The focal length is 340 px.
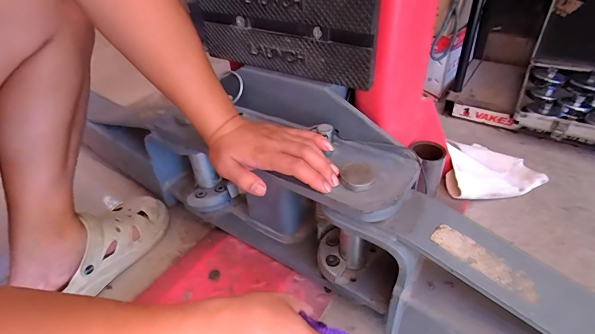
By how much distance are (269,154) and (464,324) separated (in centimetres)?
29.0

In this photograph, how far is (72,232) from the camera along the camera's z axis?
511 mm

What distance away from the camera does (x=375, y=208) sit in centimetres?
37.5

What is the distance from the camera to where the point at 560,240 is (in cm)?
58.8

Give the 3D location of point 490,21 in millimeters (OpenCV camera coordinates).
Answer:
(621, -468, 1086)

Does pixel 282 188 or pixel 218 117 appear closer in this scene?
pixel 218 117

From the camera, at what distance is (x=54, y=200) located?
493 mm

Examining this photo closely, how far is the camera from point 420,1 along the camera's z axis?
42.6 centimetres

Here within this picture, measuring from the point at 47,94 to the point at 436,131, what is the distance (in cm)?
62.5

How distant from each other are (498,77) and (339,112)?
2.691 ft

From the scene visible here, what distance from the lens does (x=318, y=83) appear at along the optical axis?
0.444m

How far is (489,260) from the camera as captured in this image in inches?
14.15

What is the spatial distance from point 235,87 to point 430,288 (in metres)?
0.386

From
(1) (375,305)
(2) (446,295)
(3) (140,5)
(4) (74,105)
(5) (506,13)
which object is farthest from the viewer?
(5) (506,13)

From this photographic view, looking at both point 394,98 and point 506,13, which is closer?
point 394,98

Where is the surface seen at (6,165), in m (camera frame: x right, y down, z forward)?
(-0.394, -0.002, 0.458)

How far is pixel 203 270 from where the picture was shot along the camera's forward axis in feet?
1.805

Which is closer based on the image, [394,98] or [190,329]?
[190,329]

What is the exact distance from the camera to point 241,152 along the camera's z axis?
40.5 centimetres

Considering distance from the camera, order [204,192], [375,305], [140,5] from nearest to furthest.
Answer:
[140,5] < [375,305] < [204,192]

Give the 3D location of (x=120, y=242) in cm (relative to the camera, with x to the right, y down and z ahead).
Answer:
(-30.2, 12.9, 57.8)

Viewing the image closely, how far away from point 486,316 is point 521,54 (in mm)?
970

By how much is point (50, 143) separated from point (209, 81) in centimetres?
26.0
